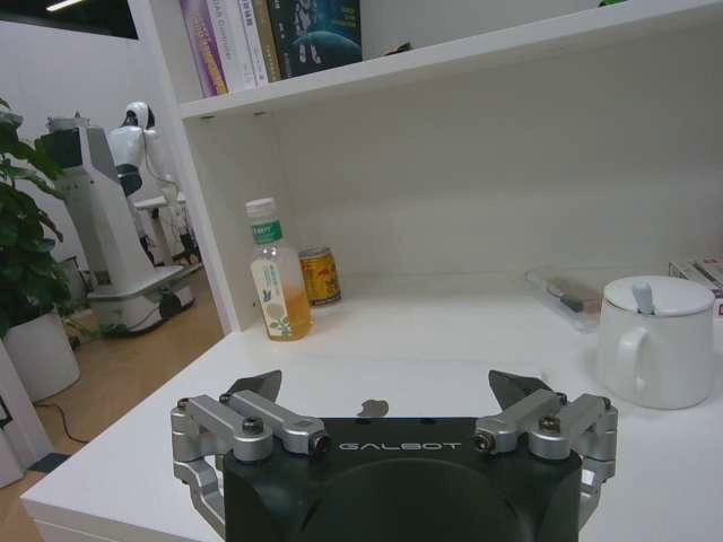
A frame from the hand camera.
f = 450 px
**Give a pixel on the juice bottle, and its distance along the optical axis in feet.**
column 277, row 288, 2.0 feet

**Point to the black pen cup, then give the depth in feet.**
I don't see any black pen cup in this image.

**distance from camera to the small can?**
I'd say 2.4 feet.

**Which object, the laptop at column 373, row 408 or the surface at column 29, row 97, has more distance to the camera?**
The surface at column 29, row 97 is further away.

